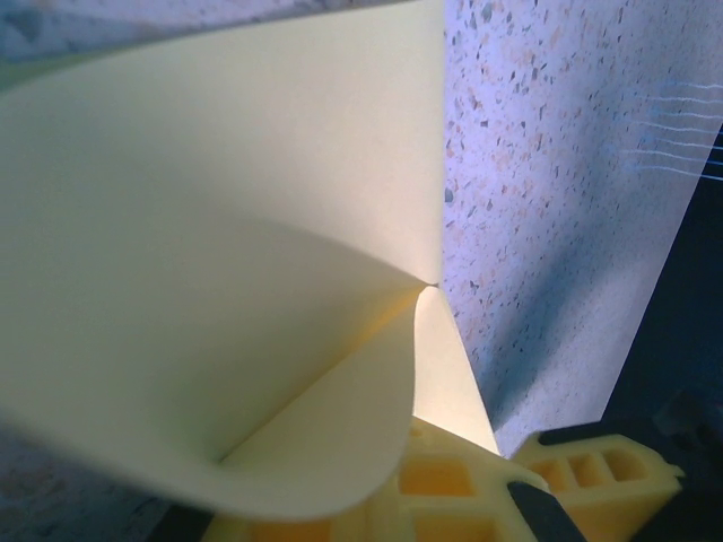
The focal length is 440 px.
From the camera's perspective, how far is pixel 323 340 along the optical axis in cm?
7.5

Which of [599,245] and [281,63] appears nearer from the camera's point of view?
[281,63]

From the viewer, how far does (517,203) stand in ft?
0.405

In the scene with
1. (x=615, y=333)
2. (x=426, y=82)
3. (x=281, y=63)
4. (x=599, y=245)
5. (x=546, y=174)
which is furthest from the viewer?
(x=615, y=333)

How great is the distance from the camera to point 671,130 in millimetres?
269

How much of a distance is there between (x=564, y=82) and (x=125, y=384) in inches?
4.96

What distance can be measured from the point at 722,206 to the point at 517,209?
0.584 meters

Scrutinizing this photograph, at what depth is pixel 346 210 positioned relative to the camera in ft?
0.228

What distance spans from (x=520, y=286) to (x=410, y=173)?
0.281 feet

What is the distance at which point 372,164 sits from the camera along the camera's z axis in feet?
0.232

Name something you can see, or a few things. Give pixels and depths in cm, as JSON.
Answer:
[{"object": "paper", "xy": [225, 282], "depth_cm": 5.7}]

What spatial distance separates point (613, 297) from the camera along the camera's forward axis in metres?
0.317

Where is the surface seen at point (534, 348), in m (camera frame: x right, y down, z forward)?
(0.076, 0.034, 0.191)

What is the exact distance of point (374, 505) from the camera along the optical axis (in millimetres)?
58

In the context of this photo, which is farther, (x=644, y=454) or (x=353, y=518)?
(x=644, y=454)

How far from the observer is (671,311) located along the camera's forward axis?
1.906 feet

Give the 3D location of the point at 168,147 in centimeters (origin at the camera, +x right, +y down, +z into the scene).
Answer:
(-2.0, -1.3, 4.6)
